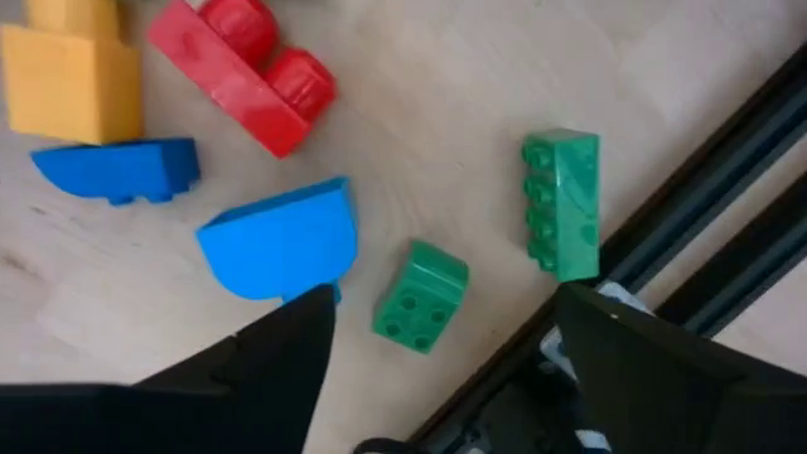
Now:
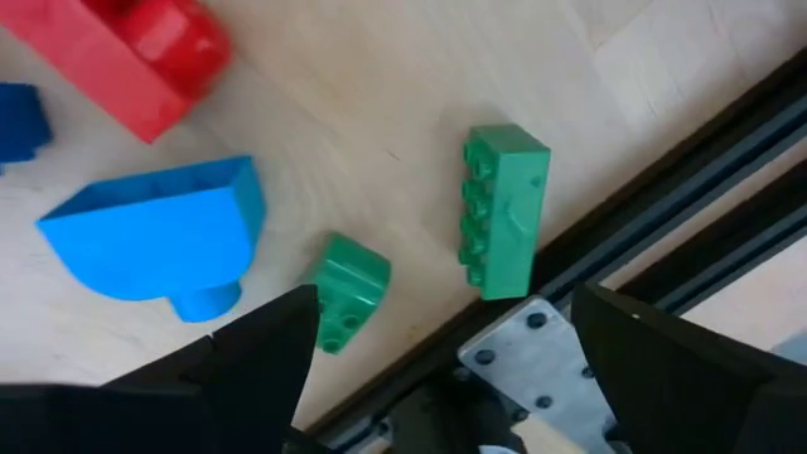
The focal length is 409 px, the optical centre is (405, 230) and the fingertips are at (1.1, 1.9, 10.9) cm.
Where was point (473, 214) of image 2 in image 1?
[538, 204]
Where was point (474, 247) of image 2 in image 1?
[543, 233]
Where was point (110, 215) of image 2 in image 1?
[247, 223]
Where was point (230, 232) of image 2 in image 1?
[338, 229]
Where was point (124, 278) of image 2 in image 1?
[254, 277]
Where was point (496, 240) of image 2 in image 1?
[562, 222]
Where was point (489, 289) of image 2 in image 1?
[562, 272]
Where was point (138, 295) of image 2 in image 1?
[261, 294]
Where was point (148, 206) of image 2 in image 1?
[275, 213]
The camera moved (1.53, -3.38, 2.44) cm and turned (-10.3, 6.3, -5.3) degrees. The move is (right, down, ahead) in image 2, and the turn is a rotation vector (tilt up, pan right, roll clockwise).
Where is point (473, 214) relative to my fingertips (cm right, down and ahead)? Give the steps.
Match in image 1: (538, 204)
Lens distortion: small
With the camera's turn undone = (538, 204) rotated by (10.3, -6.3, 5.3) degrees = (498, 141)
Parallax in y = 141 - 214 = -73 px
Pixels from centre = 141 - 230 = -89 px
Depth = (focal length * move down - pixels from centre * move ahead) / parallax = (409 * (-3.38) - (-89) * 2.44) / (-73) = (-1382.42 - (-217.16)) / (-73) = -1165.26 / (-73) = 16.0 cm
Right of the camera = (x - centre x) * depth / focal length = (473 - 405) * 16.0 / 409 = 2.7 cm
Down from the camera = (y - centre y) * depth / focal length = (214 - 230) * 16.0 / 409 = -0.6 cm
Offset = (right, down, depth) - fingertips = (2.7, -0.6, 16.0) - (1.1, 1.9, 10.9) = (1.6, -2.5, 5.1) cm
Between the fingers? no
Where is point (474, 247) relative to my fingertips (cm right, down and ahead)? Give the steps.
Match in image 1: (543, 233)
Lens distortion: small
With the camera's turn undone = (543, 233) rotated by (10.3, -6.3, 5.3) degrees = (498, 170)
Parallax in y = 170 - 247 = -77 px
Pixels from centre = 170 - 230 = -60 px
Depth = (focal length * move down - pixels from centre * move ahead) / parallax = (409 * (-3.38) - (-60) * 2.44) / (-77) = (-1382.42 - (-146.4)) / (-77) = -1236.02 / (-77) = 16.1 cm
Right of the camera = (x - centre x) * depth / focal length = (474 - 405) * 16.1 / 409 = 2.7 cm
Down from the camera = (y - centre y) * depth / focal length = (247 - 230) * 16.1 / 409 = 0.7 cm
Offset = (right, down, depth) - fingertips = (2.7, 0.7, 16.1) - (1.1, 1.9, 10.9) = (1.6, -1.2, 5.2) cm
Between the fingers? no
